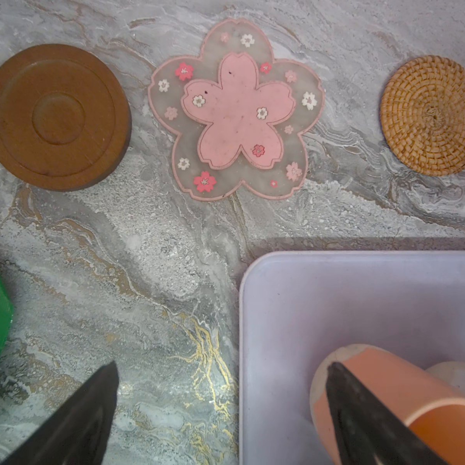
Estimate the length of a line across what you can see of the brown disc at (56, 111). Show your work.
Actual span ≈ 11.0 cm
Edges: (56, 44), (56, 190)
Span in the image = 190 − 44 = 146 px
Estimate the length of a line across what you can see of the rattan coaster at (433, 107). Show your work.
Actual span ≈ 10.8 cm
Edges: (422, 57), (444, 175)
Span in the image = √((444 − 422)² + (175 − 57)²) = 120 px
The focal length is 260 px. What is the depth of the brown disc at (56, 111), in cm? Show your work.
Depth = focal length × actual span ÷ span in the image = 260 × 11.0 ÷ 146 = 19.6 cm
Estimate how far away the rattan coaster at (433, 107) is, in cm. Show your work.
Depth = focal length × actual span ÷ span in the image = 260 × 10.8 ÷ 120 = 23.4 cm
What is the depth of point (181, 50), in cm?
22.9
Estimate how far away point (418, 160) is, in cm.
24.3
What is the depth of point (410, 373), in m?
0.166
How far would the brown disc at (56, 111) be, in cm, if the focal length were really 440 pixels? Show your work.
Depth = focal length × actual span ÷ span in the image = 440 × 11.0 ÷ 146 = 33.2 cm
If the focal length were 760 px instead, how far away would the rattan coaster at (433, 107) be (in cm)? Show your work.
Depth = focal length × actual span ÷ span in the image = 760 × 10.8 ÷ 120 = 68.4 cm
